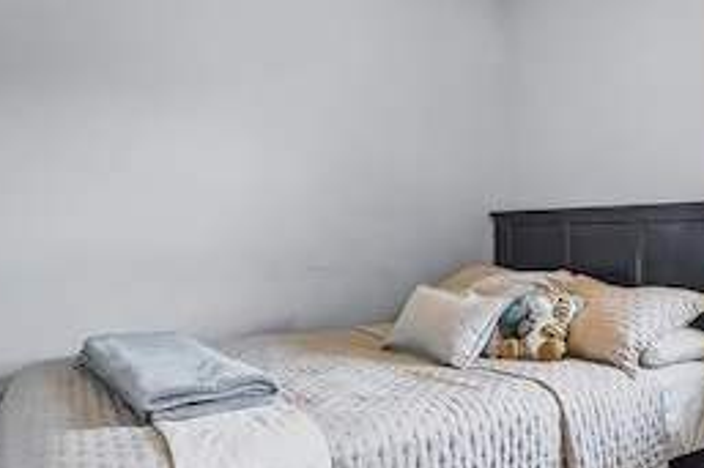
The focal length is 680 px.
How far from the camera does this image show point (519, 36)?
354 centimetres

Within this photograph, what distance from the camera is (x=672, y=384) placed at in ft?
6.54

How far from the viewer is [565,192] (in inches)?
126

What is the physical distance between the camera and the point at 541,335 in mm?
2270

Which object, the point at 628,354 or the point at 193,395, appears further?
the point at 628,354

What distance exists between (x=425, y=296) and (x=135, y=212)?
1194 millimetres

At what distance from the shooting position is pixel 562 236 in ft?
10.2

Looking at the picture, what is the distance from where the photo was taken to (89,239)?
287 cm

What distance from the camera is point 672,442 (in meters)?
1.95

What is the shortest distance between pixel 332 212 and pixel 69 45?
46.5 inches

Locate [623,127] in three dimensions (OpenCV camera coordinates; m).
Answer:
(1.22, -0.48, 2.85)

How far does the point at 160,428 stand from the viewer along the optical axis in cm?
158

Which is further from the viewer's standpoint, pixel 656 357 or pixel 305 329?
pixel 305 329

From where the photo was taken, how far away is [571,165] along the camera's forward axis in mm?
3166

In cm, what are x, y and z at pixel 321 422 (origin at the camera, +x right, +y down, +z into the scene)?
(-4, 43, 161)

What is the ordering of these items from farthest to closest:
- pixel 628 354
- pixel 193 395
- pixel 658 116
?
1. pixel 658 116
2. pixel 628 354
3. pixel 193 395

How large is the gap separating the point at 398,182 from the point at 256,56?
859 millimetres

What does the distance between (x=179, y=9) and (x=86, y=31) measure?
1.14 feet

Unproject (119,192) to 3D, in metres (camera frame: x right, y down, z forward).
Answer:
(-0.82, -0.16, 2.92)

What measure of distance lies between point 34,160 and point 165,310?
71 cm

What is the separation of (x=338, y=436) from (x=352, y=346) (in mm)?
1132

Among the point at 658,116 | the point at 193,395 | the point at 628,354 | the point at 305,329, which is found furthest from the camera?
the point at 305,329

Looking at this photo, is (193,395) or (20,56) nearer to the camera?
(193,395)
